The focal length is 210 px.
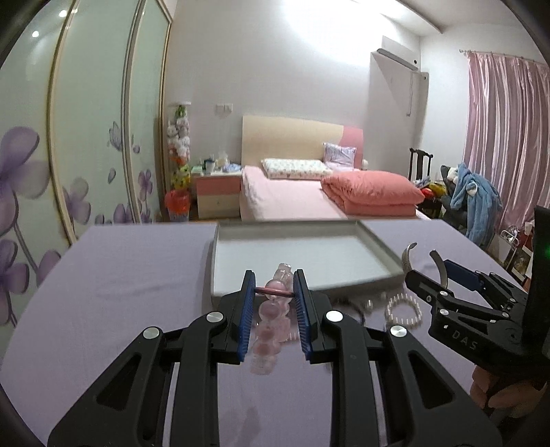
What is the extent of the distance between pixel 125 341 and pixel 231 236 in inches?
11.26

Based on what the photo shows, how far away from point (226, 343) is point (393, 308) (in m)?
0.305

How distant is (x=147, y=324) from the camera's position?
0.218 meters

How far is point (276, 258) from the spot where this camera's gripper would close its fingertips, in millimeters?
253

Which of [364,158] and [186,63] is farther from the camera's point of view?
[364,158]

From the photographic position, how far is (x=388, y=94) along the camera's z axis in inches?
87.16

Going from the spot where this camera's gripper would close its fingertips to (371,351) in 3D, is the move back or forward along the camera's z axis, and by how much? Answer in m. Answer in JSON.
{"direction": "back", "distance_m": 0.069}

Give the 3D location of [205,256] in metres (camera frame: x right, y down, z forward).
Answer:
(-0.125, 0.061, 0.369)

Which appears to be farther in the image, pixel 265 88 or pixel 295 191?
pixel 265 88

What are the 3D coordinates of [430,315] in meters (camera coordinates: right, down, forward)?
(0.253, 0.150, 0.251)

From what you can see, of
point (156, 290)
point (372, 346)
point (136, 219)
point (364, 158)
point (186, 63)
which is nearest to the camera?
point (372, 346)

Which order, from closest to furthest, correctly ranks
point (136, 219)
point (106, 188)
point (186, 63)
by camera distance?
1. point (106, 188)
2. point (136, 219)
3. point (186, 63)

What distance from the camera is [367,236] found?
0.445m

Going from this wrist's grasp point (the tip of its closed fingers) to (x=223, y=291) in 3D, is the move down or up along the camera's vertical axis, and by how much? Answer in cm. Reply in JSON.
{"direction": "down", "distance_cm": 6.5}

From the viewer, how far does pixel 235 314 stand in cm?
7.9

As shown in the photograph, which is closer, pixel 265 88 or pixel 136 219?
pixel 136 219

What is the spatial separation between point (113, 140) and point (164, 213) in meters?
1.144

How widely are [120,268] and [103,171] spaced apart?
1.040m

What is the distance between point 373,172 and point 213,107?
5.547 ft

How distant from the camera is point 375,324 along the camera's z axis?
0.250 m

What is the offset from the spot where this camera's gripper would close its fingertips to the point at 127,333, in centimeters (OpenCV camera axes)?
(-18.8, 10.7, 6.6)

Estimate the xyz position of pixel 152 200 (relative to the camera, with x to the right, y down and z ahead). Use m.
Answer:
(-1.164, -0.218, 1.777)

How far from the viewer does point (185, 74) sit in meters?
1.689

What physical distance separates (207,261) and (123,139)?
1.373 m

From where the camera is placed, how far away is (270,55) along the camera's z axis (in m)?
1.781

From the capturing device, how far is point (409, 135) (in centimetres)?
254.9

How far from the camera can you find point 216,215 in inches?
82.71
